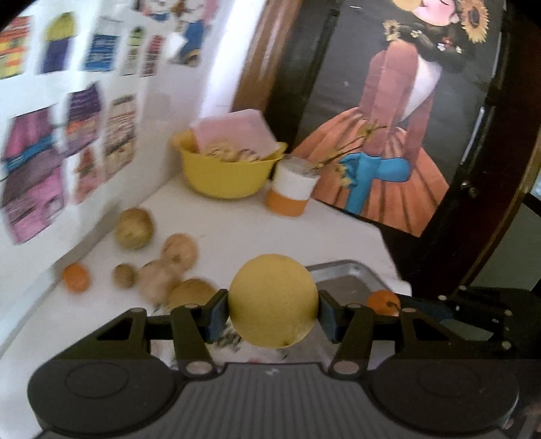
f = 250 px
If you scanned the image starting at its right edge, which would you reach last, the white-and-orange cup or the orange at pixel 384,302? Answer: the white-and-orange cup
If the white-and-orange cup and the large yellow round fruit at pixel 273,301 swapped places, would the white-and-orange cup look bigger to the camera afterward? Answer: yes
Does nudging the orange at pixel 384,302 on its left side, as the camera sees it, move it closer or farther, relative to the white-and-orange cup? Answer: farther
